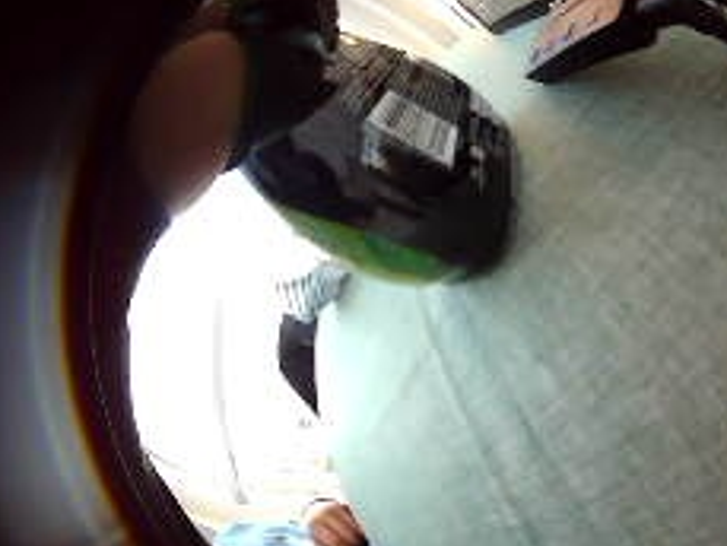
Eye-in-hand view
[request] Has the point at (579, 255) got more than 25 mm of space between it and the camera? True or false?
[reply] true
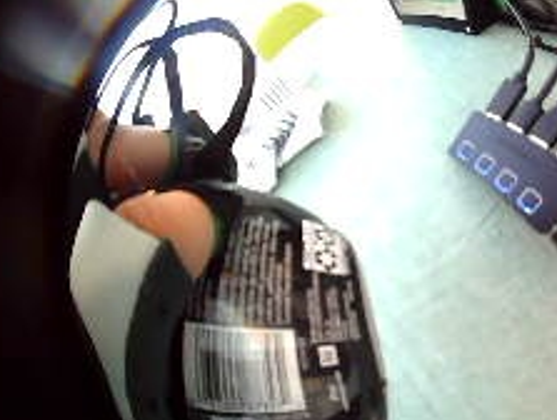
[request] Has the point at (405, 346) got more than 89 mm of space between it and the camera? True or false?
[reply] true
